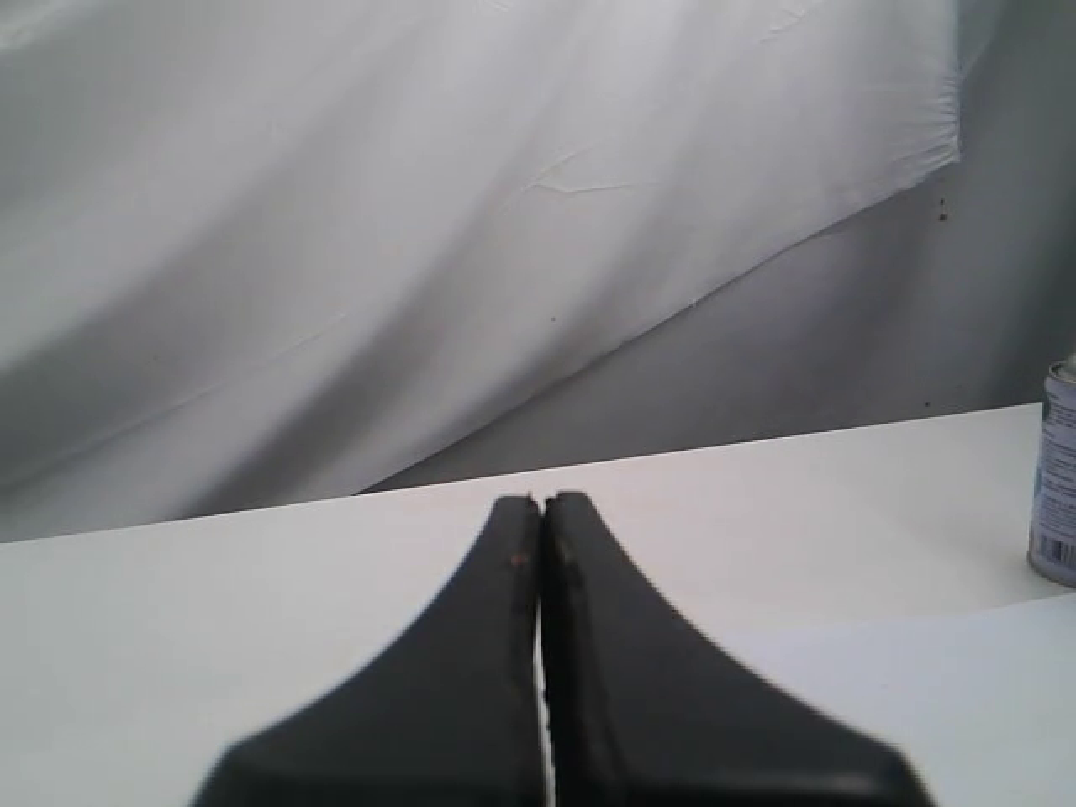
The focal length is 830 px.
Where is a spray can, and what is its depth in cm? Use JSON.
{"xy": [1058, 474], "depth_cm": 50.6}
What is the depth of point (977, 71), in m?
0.986
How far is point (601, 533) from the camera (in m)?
0.103
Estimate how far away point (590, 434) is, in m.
1.019
